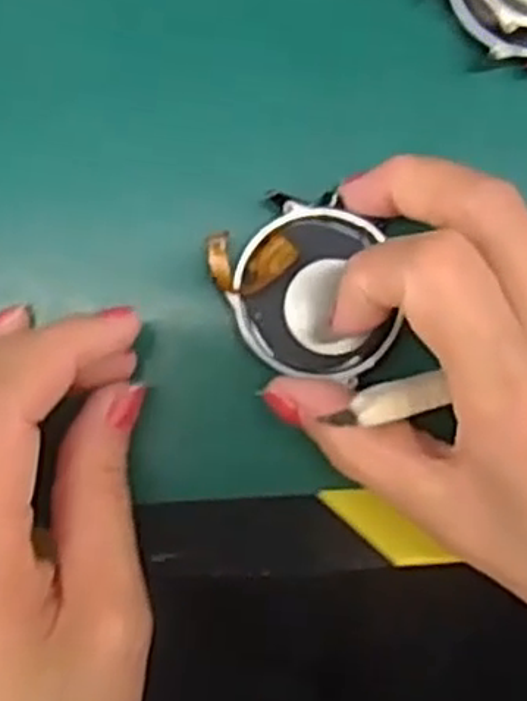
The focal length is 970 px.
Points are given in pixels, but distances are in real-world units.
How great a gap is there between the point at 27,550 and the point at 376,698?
251 mm

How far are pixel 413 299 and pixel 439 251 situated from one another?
1.2 centimetres

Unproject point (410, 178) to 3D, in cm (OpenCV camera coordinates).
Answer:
(3.6, -4.2, 23.3)

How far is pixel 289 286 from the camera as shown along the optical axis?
10.02 inches

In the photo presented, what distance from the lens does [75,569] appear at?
0.220m

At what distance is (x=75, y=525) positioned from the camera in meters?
0.224

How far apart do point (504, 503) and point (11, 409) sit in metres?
0.106

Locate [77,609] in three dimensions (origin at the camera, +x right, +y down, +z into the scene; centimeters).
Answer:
(-3.9, 5.5, 21.5)

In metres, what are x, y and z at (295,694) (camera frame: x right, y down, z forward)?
(0.014, 0.142, 0.417)

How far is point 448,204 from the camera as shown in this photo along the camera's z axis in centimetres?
22.4

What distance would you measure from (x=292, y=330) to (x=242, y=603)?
199 mm

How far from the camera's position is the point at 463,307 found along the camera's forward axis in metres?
0.198

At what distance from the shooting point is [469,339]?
0.652ft

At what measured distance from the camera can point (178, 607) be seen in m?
0.407

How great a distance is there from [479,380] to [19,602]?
0.336 ft

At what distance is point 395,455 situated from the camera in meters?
0.235

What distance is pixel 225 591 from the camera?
0.418 metres
